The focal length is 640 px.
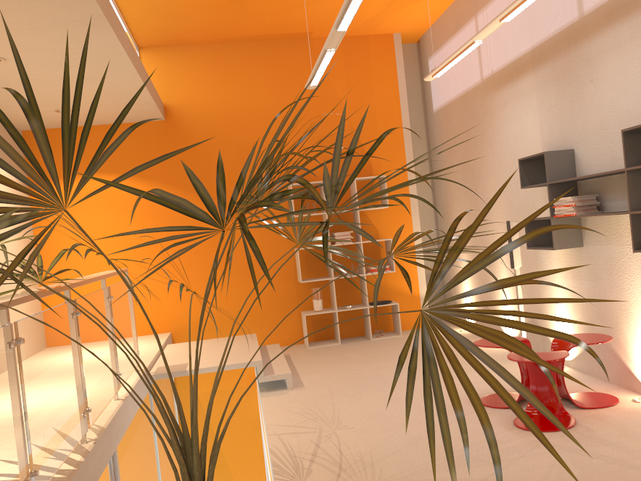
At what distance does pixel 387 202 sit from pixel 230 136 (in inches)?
83.2

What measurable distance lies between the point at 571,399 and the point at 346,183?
2.95 meters

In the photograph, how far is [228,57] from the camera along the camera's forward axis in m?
8.04

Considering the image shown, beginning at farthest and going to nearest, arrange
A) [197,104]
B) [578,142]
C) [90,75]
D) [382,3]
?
[197,104], [382,3], [90,75], [578,142]

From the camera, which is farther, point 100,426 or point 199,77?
point 199,77

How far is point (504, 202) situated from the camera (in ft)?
21.4

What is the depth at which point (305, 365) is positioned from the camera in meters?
6.83

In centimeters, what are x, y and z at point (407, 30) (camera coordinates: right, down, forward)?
(112, -270, 824)

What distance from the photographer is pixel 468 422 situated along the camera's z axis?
4365mm

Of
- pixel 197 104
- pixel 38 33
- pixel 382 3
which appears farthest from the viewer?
pixel 197 104

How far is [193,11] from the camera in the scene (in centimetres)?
683

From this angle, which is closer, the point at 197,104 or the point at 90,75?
the point at 90,75

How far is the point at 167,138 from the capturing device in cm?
794

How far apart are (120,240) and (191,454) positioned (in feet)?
18.1

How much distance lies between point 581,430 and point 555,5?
3316mm

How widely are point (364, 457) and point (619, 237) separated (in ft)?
7.97

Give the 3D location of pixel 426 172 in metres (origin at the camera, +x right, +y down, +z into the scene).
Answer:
(1.48, -0.95, 8.89)

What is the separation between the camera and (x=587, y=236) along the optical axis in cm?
504

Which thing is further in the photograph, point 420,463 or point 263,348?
point 263,348

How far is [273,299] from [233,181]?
1.56 metres

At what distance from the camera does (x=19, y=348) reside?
2686mm

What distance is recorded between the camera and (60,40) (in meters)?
4.66

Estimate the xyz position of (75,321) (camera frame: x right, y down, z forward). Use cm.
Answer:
(-136, 45, 360)
